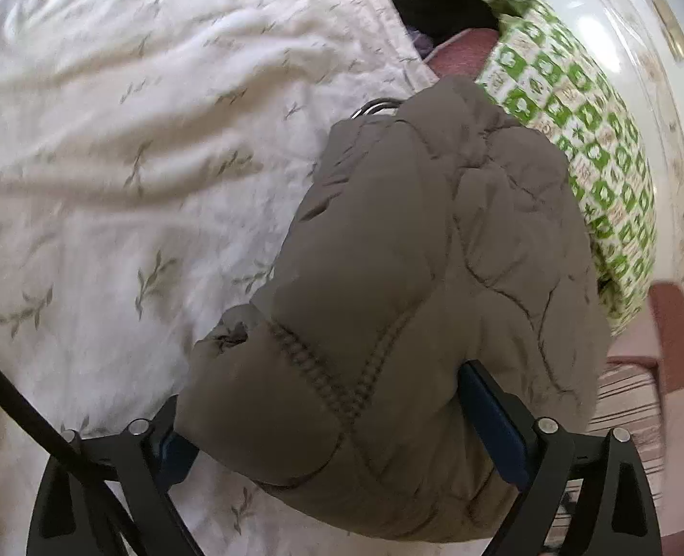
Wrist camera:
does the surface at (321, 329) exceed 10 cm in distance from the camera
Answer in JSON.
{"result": false}
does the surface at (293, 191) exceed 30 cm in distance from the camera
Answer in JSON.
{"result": false}
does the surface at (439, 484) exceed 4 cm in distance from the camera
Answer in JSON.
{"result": true}
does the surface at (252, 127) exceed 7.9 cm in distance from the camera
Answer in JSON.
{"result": true}
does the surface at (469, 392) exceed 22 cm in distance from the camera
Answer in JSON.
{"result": false}
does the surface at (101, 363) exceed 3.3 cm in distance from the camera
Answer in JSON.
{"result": true}
